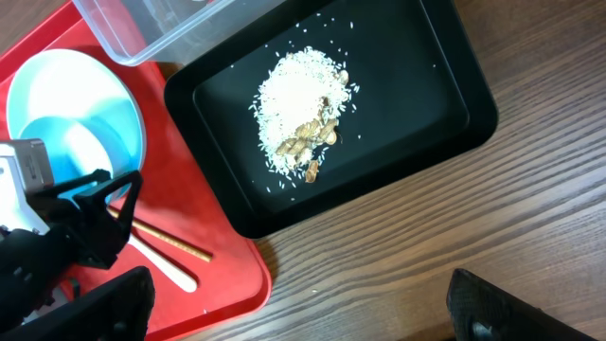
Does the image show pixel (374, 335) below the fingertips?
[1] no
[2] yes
2

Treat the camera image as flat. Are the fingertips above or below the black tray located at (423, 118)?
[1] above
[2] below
2

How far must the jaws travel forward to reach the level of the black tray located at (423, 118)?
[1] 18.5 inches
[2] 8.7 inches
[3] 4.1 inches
2

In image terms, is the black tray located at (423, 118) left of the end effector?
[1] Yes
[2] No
2

